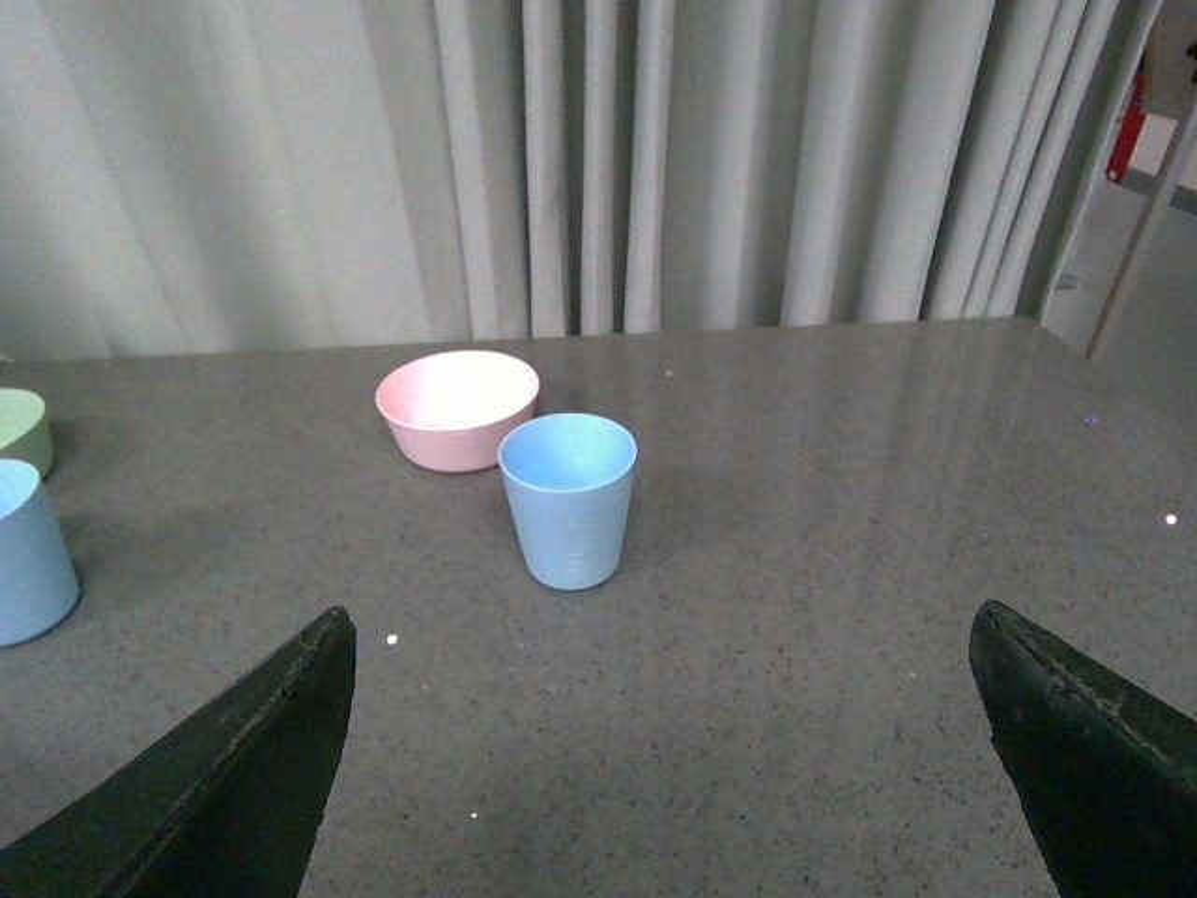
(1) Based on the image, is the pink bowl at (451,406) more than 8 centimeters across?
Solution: Yep
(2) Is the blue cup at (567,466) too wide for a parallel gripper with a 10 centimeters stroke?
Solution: Nope
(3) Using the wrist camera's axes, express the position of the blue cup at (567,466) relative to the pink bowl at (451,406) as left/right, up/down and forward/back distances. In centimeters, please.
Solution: 9.9 right, 4.6 down, 14.4 back
